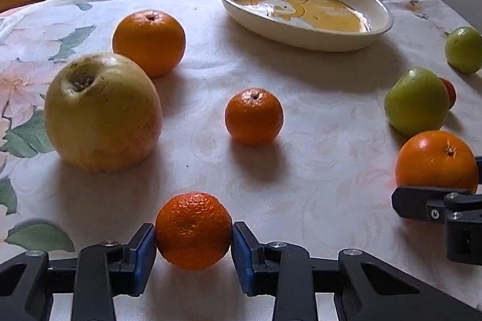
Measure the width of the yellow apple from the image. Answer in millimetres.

Around 66 millimeters

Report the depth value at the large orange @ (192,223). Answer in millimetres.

Around 135 millimeters

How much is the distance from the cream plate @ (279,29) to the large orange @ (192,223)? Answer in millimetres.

Around 207 millimeters

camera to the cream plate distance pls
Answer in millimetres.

Around 274 millimeters

